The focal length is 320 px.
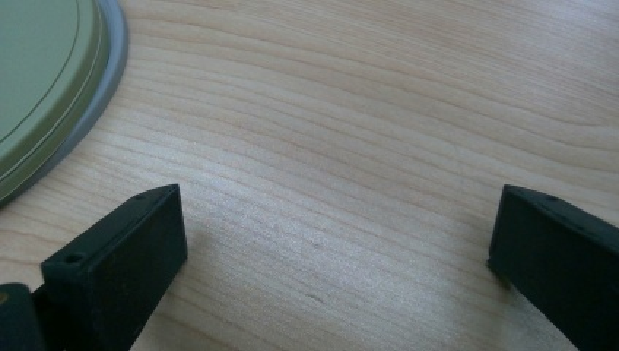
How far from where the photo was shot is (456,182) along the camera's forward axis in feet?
0.355

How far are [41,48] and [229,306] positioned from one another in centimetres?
12.0

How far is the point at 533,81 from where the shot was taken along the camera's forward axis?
5.04 inches

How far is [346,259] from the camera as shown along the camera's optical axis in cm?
9.7

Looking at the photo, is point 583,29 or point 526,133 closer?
point 526,133

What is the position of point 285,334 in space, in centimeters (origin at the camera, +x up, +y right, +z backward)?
(-4.4, -0.7, -8.8)

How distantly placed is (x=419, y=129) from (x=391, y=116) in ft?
0.037

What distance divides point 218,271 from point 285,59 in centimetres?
8.9

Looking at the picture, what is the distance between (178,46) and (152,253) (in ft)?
0.338

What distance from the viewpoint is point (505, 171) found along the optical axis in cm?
11.0

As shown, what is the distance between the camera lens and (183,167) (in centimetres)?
11.1

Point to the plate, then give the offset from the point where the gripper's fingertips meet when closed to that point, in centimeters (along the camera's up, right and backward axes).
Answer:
[44,88], offset (3.7, -10.3, 0.1)

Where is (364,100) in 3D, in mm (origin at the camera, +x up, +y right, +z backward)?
(29, 22, -124)

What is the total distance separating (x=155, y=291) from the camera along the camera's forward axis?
0.231 feet

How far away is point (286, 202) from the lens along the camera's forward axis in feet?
0.345

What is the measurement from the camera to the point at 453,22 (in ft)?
0.471

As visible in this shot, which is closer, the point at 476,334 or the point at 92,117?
the point at 476,334

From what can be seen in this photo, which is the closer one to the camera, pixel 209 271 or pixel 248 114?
pixel 209 271
